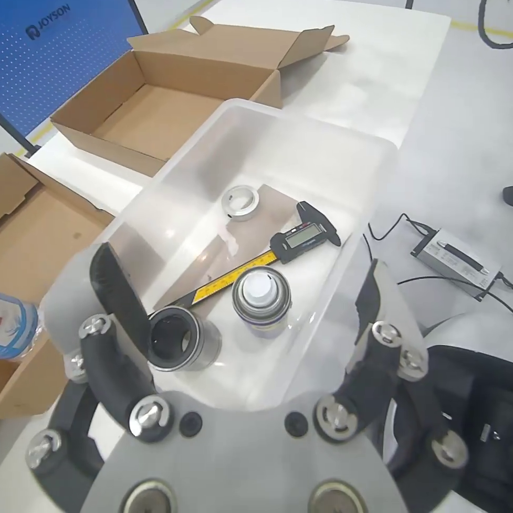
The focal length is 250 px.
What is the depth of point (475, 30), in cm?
169.4
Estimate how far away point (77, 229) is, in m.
0.363
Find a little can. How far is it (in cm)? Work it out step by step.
Location: (260, 301)
Edge pixels: (232, 302), (291, 302)
Size in the image = 291 - 232 = 59 px
Physical size ≈ 4.1 cm
Distance from the camera = focal length × physical size / size in the image = 250 × 4.1 / 59 = 17.4 cm
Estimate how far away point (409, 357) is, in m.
0.080
